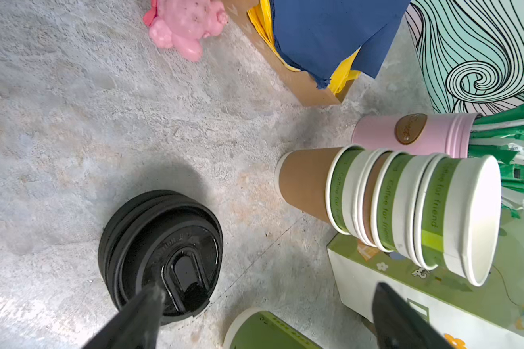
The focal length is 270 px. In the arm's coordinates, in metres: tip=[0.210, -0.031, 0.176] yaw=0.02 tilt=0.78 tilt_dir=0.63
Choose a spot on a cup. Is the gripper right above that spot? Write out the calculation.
Cup: at (263, 347)
Going straight down, the gripper lands at: (152, 211)
Error right in the picture ≈ 0.088 m
Error up in the picture ≈ -0.129 m
Picture right, in the arm's axes = (cos(yaw), sin(yaw)) = (cos(0.02), sin(0.02)) = (1.000, 0.020)
Picture up, in the arm's axes = (-sin(yaw), cos(yaw)) = (-0.020, 1.000)
Move = error right × picture right + error up × picture up = 0.088 × (1.000, 0.020) + (-0.129) × (-0.020, 1.000) = (0.091, -0.127) m
New position = tip + move = (0.210, -0.031) + (0.091, -0.127) = (0.301, -0.158) m
Distance to move = √(0.091² + (-0.127)²) = 0.156 m
Lined up (within 0.02 m)? 0.156 ≥ 0.02, so no
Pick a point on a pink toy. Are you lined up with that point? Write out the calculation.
Pink toy: at (187, 16)
Going straight down, the gripper lands at: (152, 211)
Error right in the picture ≈ 0.031 m
Error up in the picture ≈ 0.138 m
Picture right, in the arm's axes = (cos(yaw), sin(yaw)) = (cos(0.02), sin(0.02)) = (1.000, 0.020)
Picture up, in the arm's axes = (-sin(yaw), cos(yaw)) = (-0.020, 1.000)
Move = error right × picture right + error up × picture up = 0.031 × (1.000, 0.020) + 0.138 × (-0.020, 1.000) = (0.028, 0.139) m
New position = tip + move = (0.210, -0.031) + (0.028, 0.139) = (0.238, 0.108) m
Distance to move = √(0.028² + 0.139²) = 0.142 m
Lined up (within 0.02 m)? 0.142 ≥ 0.02, so no
